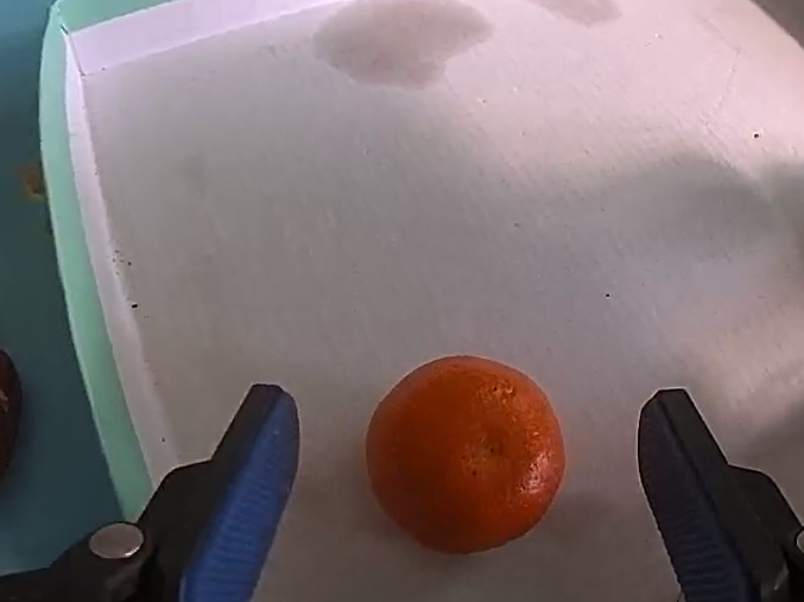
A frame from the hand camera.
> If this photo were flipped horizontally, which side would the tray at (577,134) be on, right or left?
left
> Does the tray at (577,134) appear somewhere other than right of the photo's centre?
no
